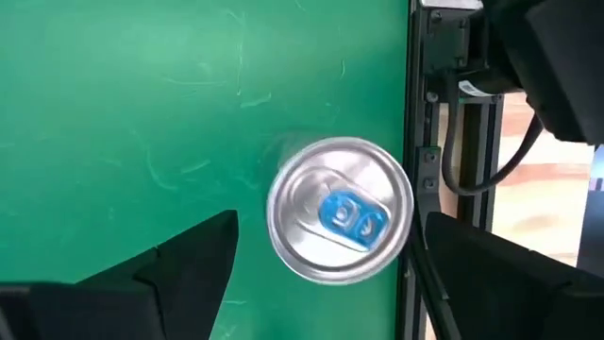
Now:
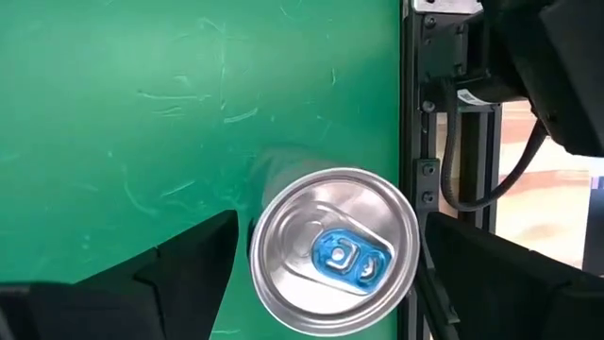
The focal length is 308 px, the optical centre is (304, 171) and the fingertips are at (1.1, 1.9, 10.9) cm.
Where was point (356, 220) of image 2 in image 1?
[358, 185]
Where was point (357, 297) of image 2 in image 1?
[358, 254]
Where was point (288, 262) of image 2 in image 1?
[299, 218]
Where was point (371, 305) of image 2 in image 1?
[370, 261]
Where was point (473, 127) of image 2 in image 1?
[475, 119]
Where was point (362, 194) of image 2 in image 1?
[363, 162]
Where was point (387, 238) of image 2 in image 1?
[384, 202]
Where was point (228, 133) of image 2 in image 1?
[244, 117]
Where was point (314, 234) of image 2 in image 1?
[322, 195]
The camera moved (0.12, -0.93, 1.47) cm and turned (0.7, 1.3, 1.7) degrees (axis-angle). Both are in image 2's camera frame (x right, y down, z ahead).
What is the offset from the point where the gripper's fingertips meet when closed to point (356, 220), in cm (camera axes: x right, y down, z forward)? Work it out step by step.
Match in image 1: (358, 185)
Lens distortion: small
Without the rotation = (358, 185) rotated by (-0.7, -1.3, -1.7) degrees = (351, 187)
Disparity in y = 187 - 220 = -33 px
Pixels from centre = 187 - 171 = 16 px
Depth = (focal length * move down - pixels from centre * move ahead) / disparity = (308 * (-0.93) - 16 * 1.47) / (-33) = (-286.44 - 23.52) / (-33) = -309.96 / (-33) = 9.4 cm
Right of the camera = (x - centre x) * depth / focal length = (356 - 304) * 9.4 / 308 = 1.6 cm
Down from the camera = (y - centre y) * depth / focal length = (220 - 171) * 9.4 / 308 = 1.5 cm
Offset = (right, down, depth) - fingertips = (1.6, 1.5, 9.4) - (1.1, 1.9, 10.9) = (0.5, -0.4, -1.5) cm
Between the fingers? yes
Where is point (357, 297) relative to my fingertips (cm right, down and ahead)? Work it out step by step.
Match in image 1: (358, 254)
Lens distortion: small
Without the rotation = (358, 254) rotated by (-0.7, -1.3, -1.7) degrees = (353, 256)
Disparity in y = 256 - 297 = -41 px
Pixels from centre = 256 - 171 = 85 px
Depth = (focal length * move down - pixels from centre * move ahead) / disparity = (308 * (-0.93) - 85 * 1.47) / (-41) = (-286.44 - 124.95) / (-41) = -411.39 / (-41) = 10.0 cm
Right of the camera = (x - centre x) * depth / focal length = (357 - 304) * 10.0 / 308 = 1.7 cm
Down from the camera = (y - centre y) * depth / focal length = (297 - 171) * 10.0 / 308 = 4.1 cm
Offset = (right, down, depth) - fingertips = (1.7, 4.1, 10.0) - (1.1, 1.9, 10.9) = (0.6, 2.2, -0.9) cm
Between the fingers? no
